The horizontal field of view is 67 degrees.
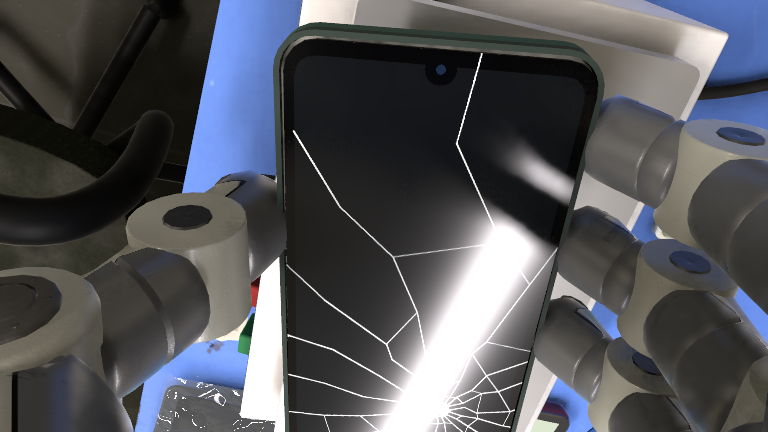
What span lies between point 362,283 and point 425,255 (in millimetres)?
19

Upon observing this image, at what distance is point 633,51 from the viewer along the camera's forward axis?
179 millimetres

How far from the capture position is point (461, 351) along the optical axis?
0.551ft

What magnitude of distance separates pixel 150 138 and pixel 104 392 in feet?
1.764

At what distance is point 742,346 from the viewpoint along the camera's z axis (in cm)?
10.7

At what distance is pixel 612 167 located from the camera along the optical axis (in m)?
0.131

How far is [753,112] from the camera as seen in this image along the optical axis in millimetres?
294

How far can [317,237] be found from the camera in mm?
151

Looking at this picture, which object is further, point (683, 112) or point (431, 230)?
point (683, 112)

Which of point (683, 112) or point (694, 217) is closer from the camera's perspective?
point (694, 217)

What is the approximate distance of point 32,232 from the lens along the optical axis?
1.420 ft

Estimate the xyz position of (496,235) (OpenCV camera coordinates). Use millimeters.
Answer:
(29, 5, 148)

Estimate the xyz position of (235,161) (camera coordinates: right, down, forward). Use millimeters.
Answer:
(-74, -27, 290)

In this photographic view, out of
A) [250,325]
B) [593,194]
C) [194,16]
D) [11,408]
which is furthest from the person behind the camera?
[194,16]

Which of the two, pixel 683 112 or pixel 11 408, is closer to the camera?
pixel 11 408

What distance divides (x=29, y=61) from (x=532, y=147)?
3.609 ft

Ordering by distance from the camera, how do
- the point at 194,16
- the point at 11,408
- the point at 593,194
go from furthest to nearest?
the point at 194,16
the point at 593,194
the point at 11,408

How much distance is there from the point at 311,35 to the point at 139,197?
1.458 ft

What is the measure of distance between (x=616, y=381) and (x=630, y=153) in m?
0.057

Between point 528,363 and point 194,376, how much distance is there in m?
0.253

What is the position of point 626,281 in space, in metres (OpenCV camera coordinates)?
(0.056, 0.015, 0.135)

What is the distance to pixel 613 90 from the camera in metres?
0.184

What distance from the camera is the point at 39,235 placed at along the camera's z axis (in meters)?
0.436
